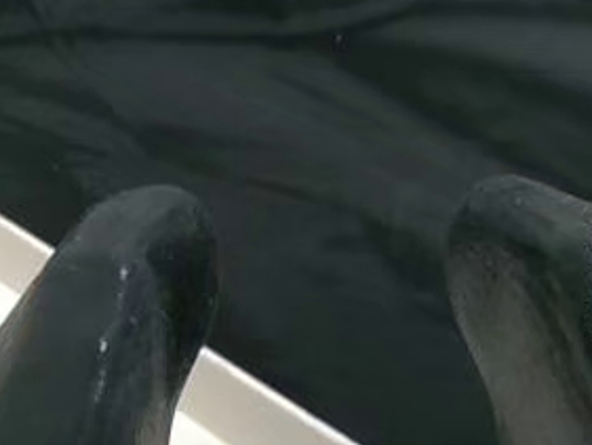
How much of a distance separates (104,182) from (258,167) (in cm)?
5.9

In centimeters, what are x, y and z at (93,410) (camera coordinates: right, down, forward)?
(-1.5, 1.3, 6.1)

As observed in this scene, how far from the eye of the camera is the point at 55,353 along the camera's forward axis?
0.064 meters

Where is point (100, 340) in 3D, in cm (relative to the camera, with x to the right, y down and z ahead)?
(-1.5, 0.9, 6.5)

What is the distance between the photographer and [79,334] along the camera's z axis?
6.6cm

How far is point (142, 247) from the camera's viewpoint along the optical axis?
8.0 cm

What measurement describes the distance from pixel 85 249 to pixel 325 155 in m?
0.248

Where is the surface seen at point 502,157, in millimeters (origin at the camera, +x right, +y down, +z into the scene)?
(75, -24, 310)

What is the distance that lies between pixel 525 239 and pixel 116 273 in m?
0.038

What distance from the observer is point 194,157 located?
32.8 cm

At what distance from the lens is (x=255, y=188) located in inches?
12.19

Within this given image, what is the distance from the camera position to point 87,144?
34.1 centimetres

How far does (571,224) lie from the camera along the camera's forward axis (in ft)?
0.256

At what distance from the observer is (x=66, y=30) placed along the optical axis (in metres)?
0.418

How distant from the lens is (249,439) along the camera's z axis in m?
0.202
